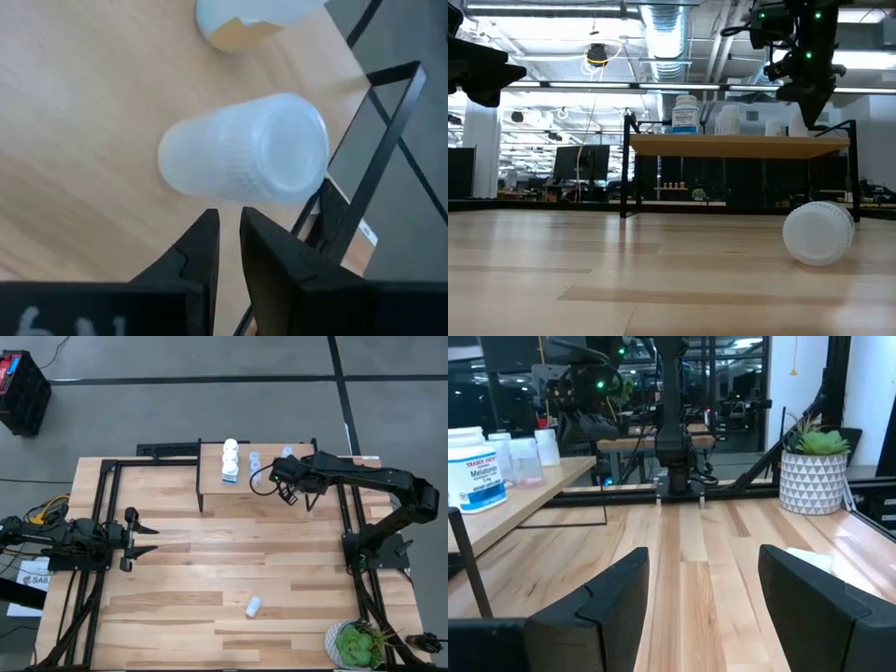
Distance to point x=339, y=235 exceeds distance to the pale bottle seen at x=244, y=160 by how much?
Roughly 2.5 inches

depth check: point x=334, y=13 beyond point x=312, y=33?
Yep

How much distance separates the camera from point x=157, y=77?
Roughly 5.0 inches

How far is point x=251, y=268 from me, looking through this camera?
Roughly 3.5 inches

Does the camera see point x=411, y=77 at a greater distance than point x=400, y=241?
Nope

